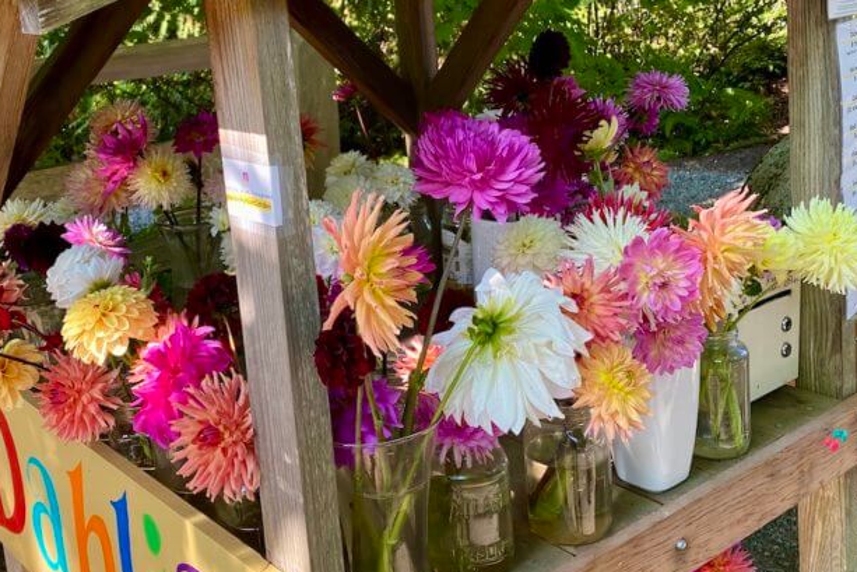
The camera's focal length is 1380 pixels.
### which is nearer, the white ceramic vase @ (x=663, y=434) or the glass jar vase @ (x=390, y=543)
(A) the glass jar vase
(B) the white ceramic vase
A

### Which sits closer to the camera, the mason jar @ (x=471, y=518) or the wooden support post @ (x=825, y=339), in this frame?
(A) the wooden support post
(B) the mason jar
B

